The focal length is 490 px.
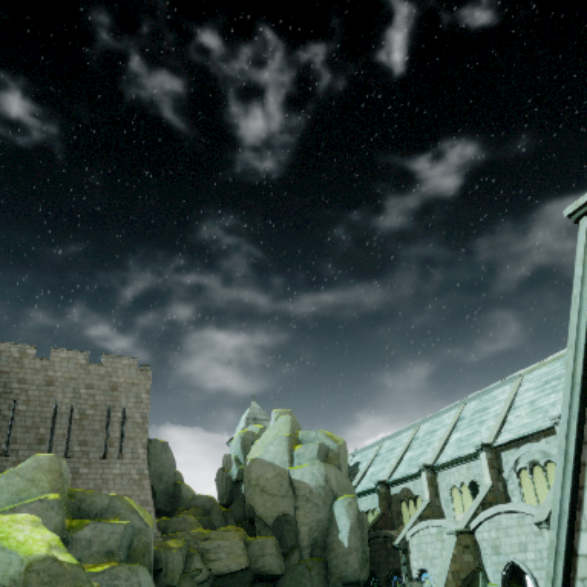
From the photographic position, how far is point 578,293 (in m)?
7.89

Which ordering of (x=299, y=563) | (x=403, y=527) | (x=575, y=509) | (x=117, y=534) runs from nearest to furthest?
(x=575, y=509) < (x=117, y=534) < (x=299, y=563) < (x=403, y=527)

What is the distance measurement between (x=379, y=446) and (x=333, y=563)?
1885 cm

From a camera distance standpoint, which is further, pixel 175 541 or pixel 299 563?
pixel 299 563

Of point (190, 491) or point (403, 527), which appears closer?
point (403, 527)

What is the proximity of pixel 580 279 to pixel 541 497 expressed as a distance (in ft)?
117

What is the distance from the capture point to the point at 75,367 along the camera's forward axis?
110ft

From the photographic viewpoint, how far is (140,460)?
31.9m

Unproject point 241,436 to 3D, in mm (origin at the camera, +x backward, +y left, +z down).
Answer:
(-45606, 4915, 13937)

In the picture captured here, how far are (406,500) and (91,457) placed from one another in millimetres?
23192

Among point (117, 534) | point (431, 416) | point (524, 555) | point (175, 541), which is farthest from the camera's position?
point (431, 416)

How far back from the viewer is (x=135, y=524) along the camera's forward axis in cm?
2106

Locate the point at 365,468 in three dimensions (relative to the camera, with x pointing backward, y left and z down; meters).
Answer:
(-45.65, -7.09, 17.35)

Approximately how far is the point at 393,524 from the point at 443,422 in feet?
31.0

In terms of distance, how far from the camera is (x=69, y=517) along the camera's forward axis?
19796mm

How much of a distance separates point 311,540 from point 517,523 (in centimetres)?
1367

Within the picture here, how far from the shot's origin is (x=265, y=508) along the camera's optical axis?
1294 inches

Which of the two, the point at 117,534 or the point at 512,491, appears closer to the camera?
the point at 117,534

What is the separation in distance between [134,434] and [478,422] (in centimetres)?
2443

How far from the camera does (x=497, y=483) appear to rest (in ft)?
93.1

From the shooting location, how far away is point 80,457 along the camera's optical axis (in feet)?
100

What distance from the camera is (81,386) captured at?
33.0 metres
